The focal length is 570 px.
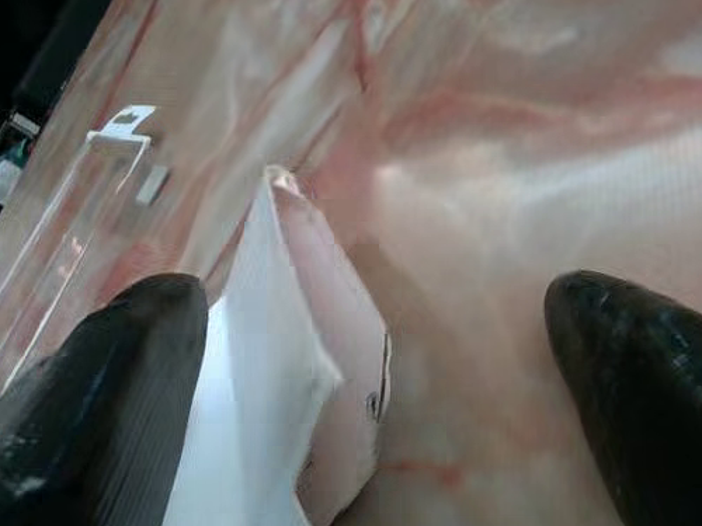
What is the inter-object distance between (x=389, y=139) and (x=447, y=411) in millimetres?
81

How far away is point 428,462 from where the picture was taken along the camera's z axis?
0.343 ft

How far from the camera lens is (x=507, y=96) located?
0.435 feet

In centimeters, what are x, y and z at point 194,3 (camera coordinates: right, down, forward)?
(-10.7, -17.7, 38.6)

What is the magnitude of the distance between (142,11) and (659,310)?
1.786 feet

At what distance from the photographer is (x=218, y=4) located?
34.1 cm

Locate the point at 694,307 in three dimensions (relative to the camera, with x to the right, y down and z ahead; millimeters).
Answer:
(51, 7, 84)

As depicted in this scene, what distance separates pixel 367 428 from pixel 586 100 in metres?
0.080

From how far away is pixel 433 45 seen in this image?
0.162m

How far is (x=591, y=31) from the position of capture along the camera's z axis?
0.404 feet

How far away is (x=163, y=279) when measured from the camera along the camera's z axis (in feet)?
0.314

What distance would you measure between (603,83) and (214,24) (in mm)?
270

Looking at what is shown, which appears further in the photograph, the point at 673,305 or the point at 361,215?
the point at 361,215

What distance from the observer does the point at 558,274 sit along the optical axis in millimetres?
104

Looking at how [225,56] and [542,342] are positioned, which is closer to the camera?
[542,342]

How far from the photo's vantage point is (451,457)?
0.102m

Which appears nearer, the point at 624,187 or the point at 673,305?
the point at 673,305

